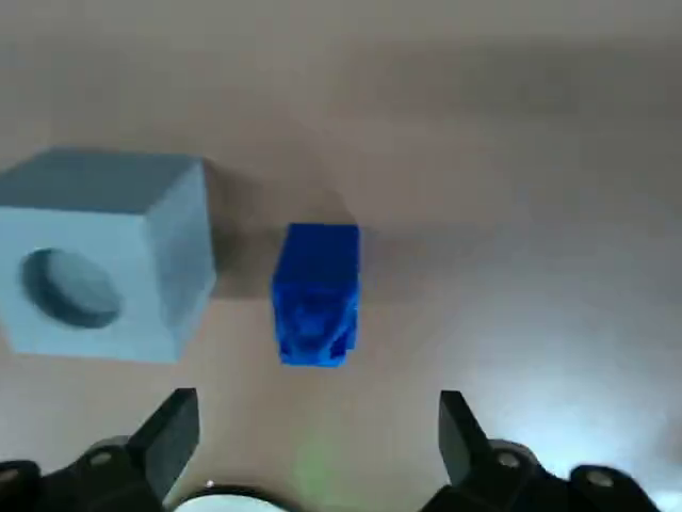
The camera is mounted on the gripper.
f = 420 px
Which side of the blue toy seen at (315,283) needs a block so the grey cube-shaped block seen at (108,269) can't slide sideways into it, left or right, from the camera's view?
(1) right
(2) left
2

In a selfie-style mirrored version of this photo, is the grey cube-shaped block seen at (108,269) on the left side?
(1) no
(2) yes
1

